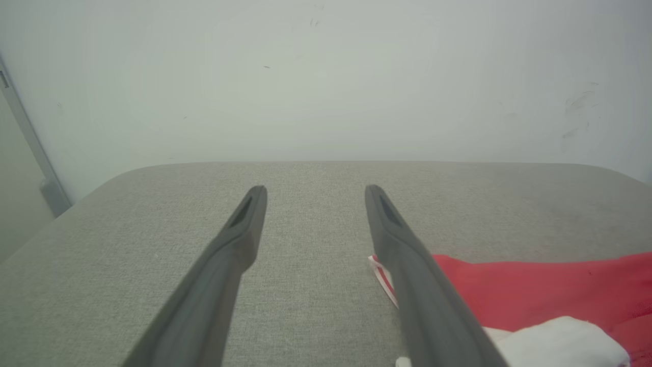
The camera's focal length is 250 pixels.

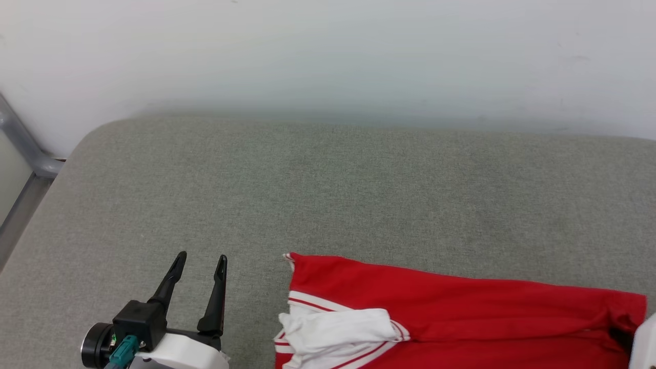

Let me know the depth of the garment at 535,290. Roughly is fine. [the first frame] The camera is 9 inches from the garment at 535,290.
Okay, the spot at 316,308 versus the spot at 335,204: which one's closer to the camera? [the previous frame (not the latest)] The spot at 316,308 is closer.
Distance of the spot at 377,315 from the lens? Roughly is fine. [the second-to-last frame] Somewhere near 9 inches.
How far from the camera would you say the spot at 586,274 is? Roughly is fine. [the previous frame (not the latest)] Roughly 10 inches.
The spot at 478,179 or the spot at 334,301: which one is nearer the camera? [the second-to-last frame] The spot at 334,301 is closer.
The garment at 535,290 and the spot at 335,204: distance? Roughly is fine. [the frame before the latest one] It comes to 9 inches.
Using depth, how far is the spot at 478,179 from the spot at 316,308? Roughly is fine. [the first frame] Around 15 inches, point to point.
